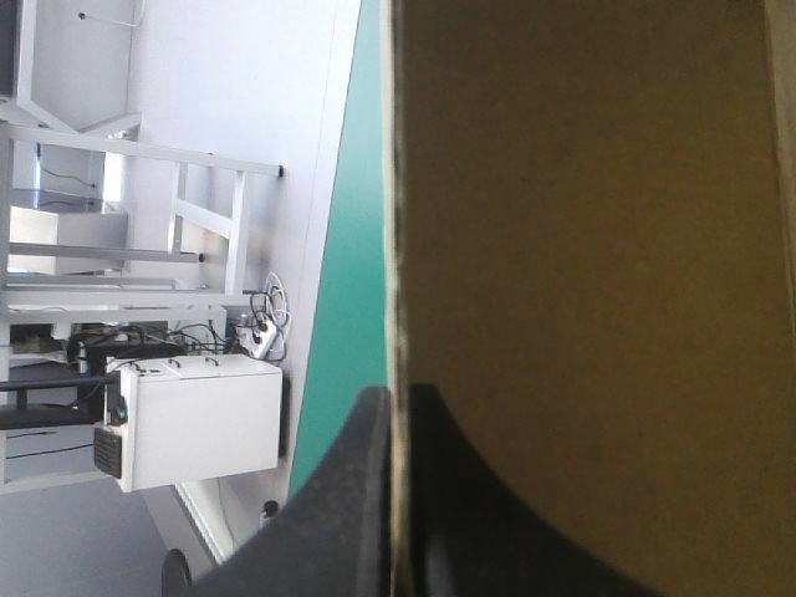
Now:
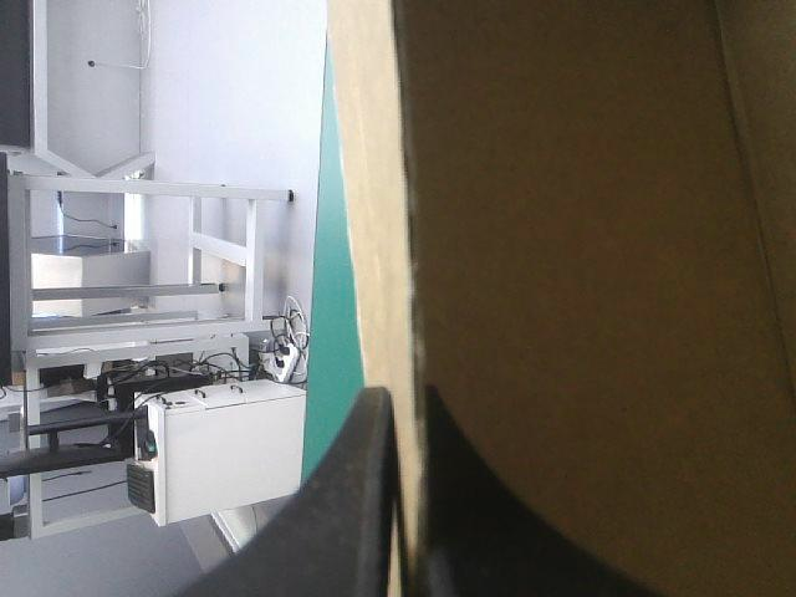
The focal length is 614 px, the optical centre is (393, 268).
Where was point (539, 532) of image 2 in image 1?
on the gripper
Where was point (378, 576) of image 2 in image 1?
on the gripper
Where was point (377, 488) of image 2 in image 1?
on the gripper
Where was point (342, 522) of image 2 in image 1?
on the gripper
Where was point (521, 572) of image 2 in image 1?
on the gripper
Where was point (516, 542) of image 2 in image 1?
on the gripper
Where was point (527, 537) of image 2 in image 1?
on the gripper
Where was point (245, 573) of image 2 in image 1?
on the gripper
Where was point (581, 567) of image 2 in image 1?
on the gripper
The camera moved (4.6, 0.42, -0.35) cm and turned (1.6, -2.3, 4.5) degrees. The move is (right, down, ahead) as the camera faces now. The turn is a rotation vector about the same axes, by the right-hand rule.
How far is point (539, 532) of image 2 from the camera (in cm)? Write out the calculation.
In image 1: it moves with the camera, so can't triangulate
Depth ≈ 7.0 cm
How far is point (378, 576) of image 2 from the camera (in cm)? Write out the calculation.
In image 1: it moves with the camera, so can't triangulate
Depth ≈ 6.4 cm
